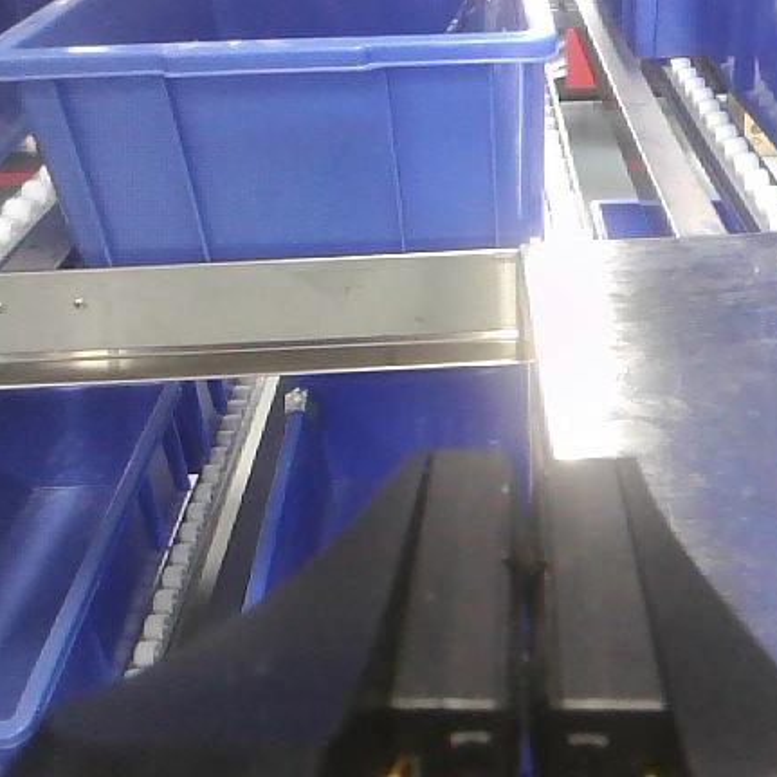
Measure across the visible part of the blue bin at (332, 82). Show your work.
Real span ≈ 31.8 cm
Edge pixels: (26, 97), (543, 73)
Apparent span = √((543 − 26)² + (97 − 73)²) = 518 px
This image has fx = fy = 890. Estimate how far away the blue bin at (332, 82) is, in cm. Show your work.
Depth = focal length × real span ÷ apparent span = 890 × 31.8 ÷ 518 = 54.6 cm
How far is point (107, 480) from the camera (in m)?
1.314
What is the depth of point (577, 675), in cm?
7.7
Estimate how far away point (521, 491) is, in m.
0.114
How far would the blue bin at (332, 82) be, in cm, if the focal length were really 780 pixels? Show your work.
Depth = focal length × real span ÷ apparent span = 780 × 31.8 ÷ 518 = 47.9 cm
